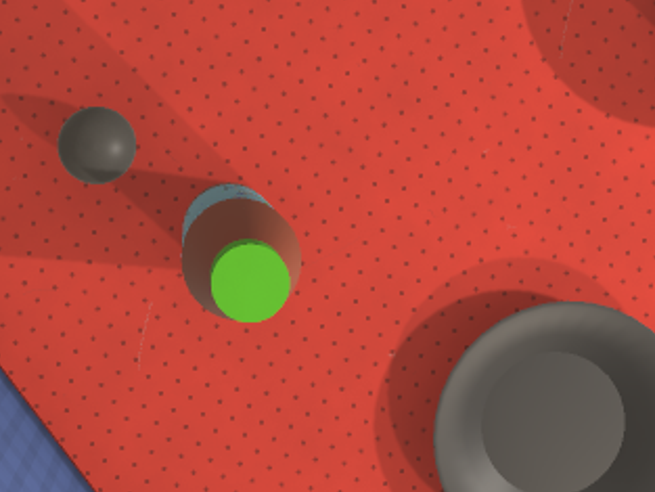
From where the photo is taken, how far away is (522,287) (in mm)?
467

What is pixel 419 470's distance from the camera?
0.473 m

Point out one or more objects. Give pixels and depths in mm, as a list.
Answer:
- ball (97,145): 365 mm
- bottle (241,264): 280 mm
- plate (566,434): 482 mm

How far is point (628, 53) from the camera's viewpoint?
0.456 m

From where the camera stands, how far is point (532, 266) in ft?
1.530
